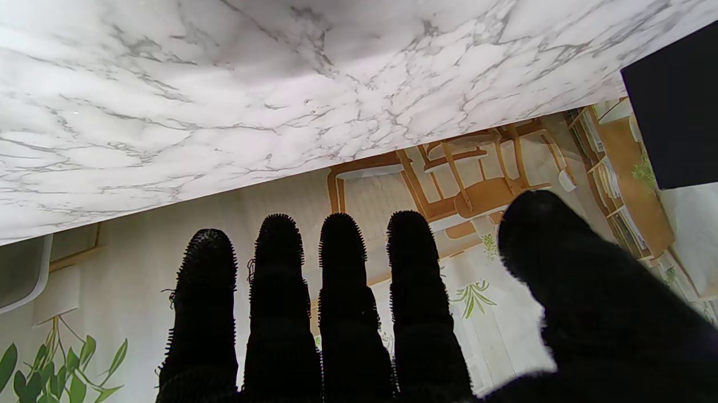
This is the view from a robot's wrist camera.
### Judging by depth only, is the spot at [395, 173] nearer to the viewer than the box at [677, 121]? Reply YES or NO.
NO

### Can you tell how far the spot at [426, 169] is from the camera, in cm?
The camera is 57.1 cm from the spot at [426, 169].

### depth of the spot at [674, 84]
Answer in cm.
The depth is 32.1 cm.

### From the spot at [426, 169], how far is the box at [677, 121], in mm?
321 mm

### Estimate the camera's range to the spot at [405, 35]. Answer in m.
That's 0.160 m.

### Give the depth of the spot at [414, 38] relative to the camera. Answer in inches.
6.5 in from the camera.

